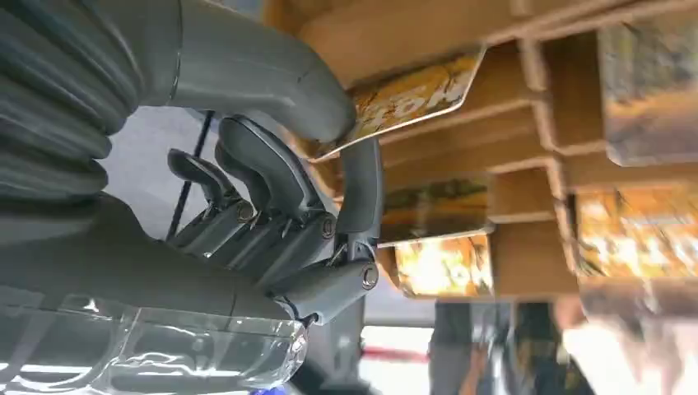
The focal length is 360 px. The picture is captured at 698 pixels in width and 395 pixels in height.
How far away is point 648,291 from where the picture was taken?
144 mm

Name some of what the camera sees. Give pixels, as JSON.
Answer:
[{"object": "rack", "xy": [528, 156]}, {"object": "card", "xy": [403, 104]}]
